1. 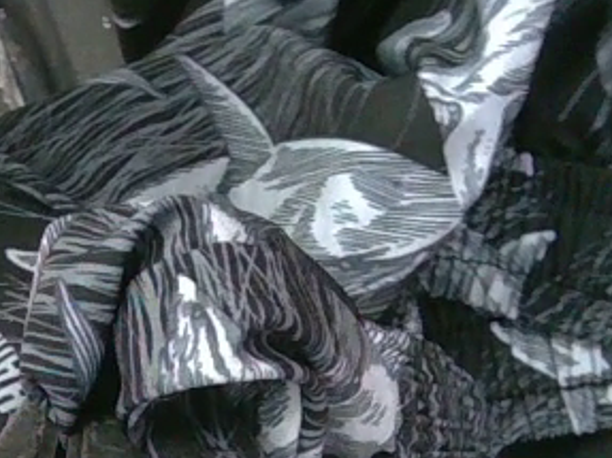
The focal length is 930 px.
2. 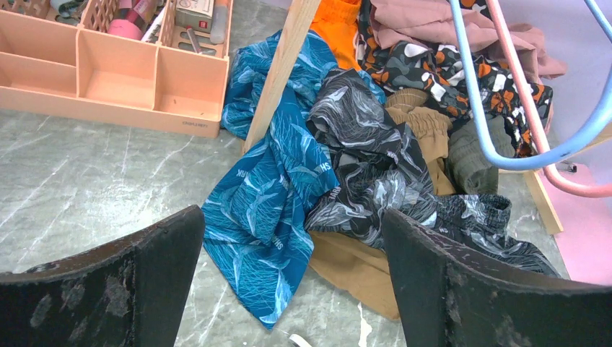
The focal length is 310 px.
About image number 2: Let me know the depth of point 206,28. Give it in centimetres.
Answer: 50.4 cm, roughly.
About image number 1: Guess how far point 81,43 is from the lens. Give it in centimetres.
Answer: Somewhere near 31.0 cm.
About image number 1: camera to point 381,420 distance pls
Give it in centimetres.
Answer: Roughly 14.9 cm from the viewpoint.
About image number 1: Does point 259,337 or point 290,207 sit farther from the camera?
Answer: Point 290,207 is deeper.
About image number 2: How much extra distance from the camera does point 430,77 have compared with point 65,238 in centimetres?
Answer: Close to 16.6 cm.
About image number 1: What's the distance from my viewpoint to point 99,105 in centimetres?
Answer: About 20.1 cm from the camera.
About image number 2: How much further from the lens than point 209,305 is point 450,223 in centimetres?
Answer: I'd say 6.9 cm.
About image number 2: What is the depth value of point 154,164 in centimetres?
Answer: Roughly 39.6 cm.
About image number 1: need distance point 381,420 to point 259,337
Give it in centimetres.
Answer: It's about 3.7 cm.
